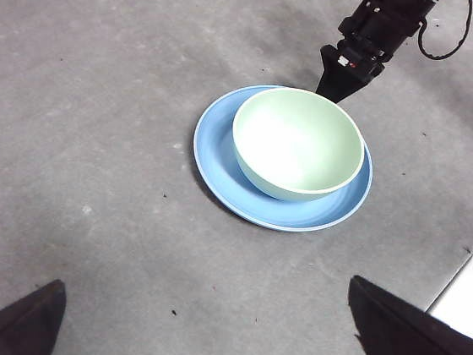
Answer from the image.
Taken left-right from the claw, the green bowl at <299, 145> is located 10.6 centimeters right.
Counting only the direction the gripper points, the blue plate at <220, 171> is ahead of the jaw tips by 30.6 centimeters.
The lateral move that lines the hand up with the blue plate at <220, 171> is 1.2 centimeters right.
The camera depth at the green bowl at <299, 145> is 45.4 centimeters.
